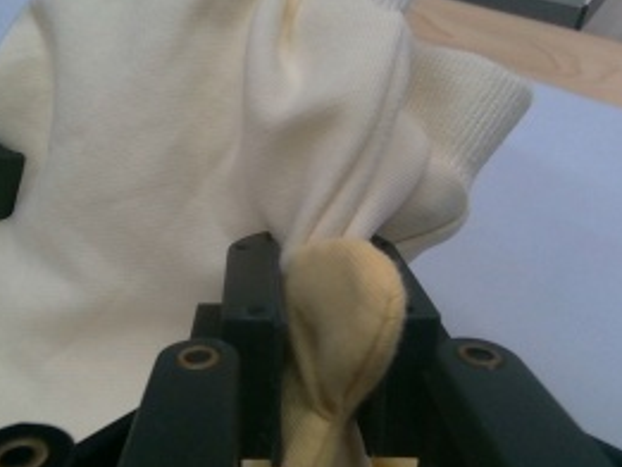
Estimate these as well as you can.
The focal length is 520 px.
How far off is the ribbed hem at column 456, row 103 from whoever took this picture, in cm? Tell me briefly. Looks like 10.0 cm.
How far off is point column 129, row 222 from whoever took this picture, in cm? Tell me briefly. Looks like 11.2 cm.
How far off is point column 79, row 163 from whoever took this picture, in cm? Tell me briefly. Looks like 11.4 cm.
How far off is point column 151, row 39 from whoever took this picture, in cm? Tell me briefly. Looks like 10.8 cm.
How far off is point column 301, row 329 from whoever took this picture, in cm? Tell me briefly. Looks like 8.7 cm.
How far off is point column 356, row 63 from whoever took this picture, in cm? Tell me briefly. Looks like 9.1 cm.
